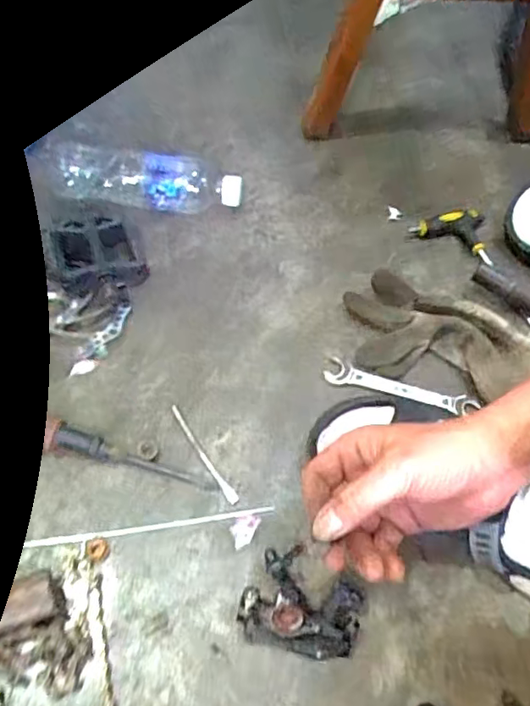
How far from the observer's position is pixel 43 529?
0.445 metres

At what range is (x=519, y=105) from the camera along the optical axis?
70.1 centimetres

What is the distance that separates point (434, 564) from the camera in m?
0.444

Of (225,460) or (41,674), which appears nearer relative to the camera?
(41,674)

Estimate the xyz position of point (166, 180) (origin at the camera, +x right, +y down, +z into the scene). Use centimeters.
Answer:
(-10.8, -18.9, 59.8)

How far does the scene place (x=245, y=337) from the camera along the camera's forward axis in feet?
1.822

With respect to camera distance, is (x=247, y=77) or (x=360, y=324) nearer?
(x=360, y=324)

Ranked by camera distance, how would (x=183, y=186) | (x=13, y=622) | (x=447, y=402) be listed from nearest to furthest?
(x=13, y=622) < (x=447, y=402) < (x=183, y=186)

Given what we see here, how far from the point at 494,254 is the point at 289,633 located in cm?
43.0

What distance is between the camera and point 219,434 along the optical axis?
1.638 ft

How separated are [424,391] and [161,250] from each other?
0.315 meters

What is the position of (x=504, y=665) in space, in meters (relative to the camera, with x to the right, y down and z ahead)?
(0.179, 0.235, 0.410)

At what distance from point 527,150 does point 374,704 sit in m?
0.716

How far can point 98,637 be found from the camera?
0.402 metres

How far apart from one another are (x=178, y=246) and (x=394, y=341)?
25.6cm

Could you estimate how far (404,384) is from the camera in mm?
527

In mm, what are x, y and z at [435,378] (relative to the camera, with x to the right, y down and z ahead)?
(167, 25, 533)

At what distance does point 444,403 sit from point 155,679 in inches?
13.27

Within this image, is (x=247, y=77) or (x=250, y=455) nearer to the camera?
(x=250, y=455)

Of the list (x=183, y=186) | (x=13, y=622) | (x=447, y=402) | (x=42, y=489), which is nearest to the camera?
(x=13, y=622)

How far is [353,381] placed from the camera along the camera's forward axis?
0.531 meters

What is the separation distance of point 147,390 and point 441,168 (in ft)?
1.723

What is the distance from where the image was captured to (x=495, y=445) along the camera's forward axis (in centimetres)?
33.6
